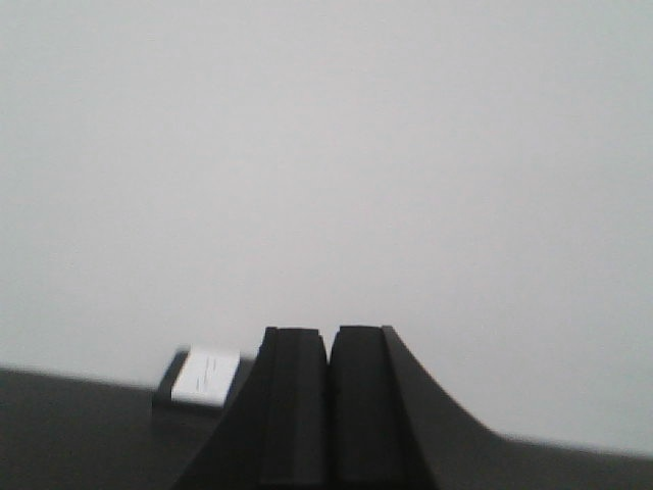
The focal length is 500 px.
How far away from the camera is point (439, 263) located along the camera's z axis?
809mm

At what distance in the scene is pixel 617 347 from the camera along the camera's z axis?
0.773 meters

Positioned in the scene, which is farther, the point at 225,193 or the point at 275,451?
the point at 225,193

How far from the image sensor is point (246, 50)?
83.2 centimetres

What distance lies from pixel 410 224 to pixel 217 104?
0.377 metres

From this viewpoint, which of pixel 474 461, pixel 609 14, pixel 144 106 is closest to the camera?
pixel 474 461

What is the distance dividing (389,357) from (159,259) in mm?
840

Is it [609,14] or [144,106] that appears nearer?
[609,14]

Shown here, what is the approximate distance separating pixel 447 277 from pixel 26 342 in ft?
2.503

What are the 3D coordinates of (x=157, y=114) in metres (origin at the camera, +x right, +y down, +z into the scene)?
(-0.285, -0.192, 0.867)

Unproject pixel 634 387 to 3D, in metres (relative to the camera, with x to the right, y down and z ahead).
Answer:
(0.470, 0.244, 0.772)

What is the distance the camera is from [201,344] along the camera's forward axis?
2.852 feet

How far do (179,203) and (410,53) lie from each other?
0.456 metres

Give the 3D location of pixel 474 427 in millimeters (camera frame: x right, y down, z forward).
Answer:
(23, 31, 79)

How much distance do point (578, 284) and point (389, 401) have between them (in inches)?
30.96

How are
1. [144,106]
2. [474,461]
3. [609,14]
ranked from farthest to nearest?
[144,106] → [609,14] → [474,461]

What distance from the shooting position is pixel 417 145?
0.803 m

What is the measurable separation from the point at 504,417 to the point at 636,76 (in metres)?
0.550

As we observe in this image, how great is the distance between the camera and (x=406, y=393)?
87 mm

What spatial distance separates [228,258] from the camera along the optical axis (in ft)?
2.838

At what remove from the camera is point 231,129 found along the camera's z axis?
33.42 inches

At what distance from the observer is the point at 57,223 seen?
2.986 feet

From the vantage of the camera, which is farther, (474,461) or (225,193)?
(225,193)
